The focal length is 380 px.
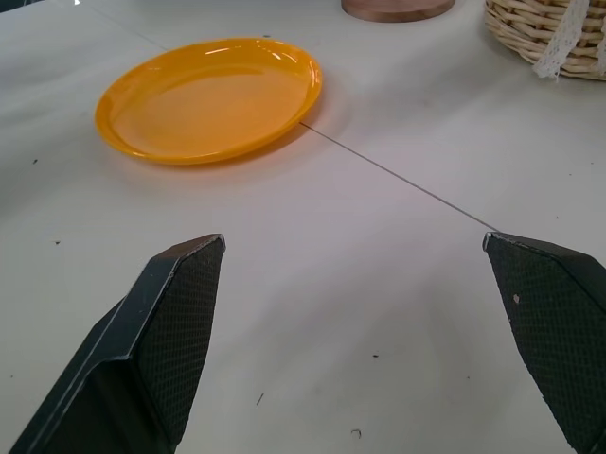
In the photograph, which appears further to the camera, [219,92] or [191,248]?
[219,92]

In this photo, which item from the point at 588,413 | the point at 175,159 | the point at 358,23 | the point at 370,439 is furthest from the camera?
the point at 358,23

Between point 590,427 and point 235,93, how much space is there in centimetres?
35.7

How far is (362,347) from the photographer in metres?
0.18

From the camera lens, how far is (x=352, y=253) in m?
0.22

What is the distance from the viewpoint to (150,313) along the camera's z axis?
0.206ft

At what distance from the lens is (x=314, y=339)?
18.4cm

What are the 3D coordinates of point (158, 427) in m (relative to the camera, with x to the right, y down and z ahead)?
(-0.024, 0.035, 0.064)

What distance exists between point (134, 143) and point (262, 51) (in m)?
0.18

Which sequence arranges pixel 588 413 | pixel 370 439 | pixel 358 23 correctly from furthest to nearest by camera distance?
1. pixel 358 23
2. pixel 370 439
3. pixel 588 413

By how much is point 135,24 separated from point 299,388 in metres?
0.56

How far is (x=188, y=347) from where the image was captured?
0.246 feet

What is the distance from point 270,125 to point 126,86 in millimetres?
159

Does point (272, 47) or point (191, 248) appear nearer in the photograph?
point (191, 248)

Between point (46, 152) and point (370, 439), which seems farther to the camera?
point (46, 152)

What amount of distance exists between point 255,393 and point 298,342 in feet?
0.10

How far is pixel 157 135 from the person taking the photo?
32.0cm

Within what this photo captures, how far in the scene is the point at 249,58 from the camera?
0.40 m

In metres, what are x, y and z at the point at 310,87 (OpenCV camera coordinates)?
(0.011, -0.128, 0.344)

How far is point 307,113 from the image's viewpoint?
304 mm

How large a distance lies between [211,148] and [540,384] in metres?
0.27

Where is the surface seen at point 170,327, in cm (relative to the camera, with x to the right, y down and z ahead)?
(-2.3, 1.8, 6.8)

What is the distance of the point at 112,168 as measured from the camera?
0.30 m
